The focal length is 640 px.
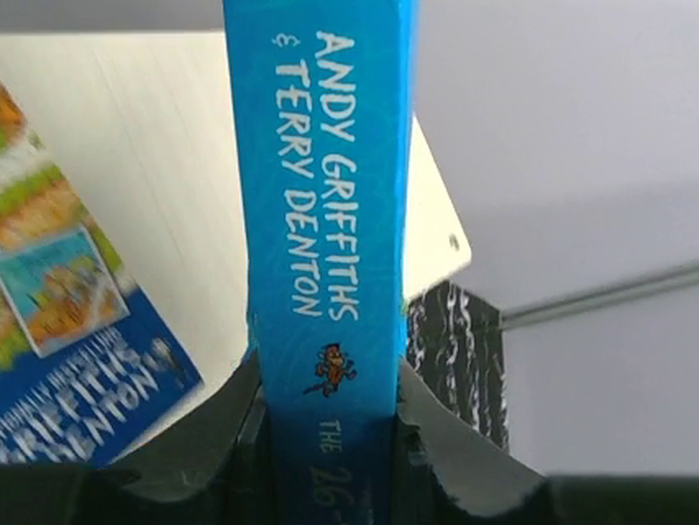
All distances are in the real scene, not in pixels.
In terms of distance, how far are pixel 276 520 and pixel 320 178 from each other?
5.0 cm

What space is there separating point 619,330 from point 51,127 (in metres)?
0.999

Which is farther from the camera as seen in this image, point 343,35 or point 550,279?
point 550,279

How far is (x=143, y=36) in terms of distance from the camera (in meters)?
0.329

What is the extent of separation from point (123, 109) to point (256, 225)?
0.254 metres

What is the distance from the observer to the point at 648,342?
40.56 inches

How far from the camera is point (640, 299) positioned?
3.497ft

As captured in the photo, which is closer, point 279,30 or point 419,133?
point 279,30

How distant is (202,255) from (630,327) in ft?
3.031

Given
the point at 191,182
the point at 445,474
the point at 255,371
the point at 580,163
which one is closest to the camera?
the point at 445,474

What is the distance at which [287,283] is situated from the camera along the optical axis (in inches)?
3.49

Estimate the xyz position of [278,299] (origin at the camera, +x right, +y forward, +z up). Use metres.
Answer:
(-0.010, 0.090, -0.005)

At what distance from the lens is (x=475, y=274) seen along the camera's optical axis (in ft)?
3.684

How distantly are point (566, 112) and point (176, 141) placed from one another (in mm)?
515

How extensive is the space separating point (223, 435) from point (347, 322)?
0.90 inches

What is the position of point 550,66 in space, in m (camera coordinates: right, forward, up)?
(0.202, 0.644, 0.197)

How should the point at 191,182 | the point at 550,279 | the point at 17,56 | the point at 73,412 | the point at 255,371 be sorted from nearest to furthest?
the point at 255,371, the point at 73,412, the point at 17,56, the point at 191,182, the point at 550,279

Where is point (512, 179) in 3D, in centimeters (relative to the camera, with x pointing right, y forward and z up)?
(21.3, 83.9, 10.8)

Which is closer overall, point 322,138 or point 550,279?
point 322,138

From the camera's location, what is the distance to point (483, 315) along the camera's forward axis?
1.174 metres

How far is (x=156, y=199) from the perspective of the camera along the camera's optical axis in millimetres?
307

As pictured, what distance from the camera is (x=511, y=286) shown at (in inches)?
45.83

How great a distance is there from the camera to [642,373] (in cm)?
102.1
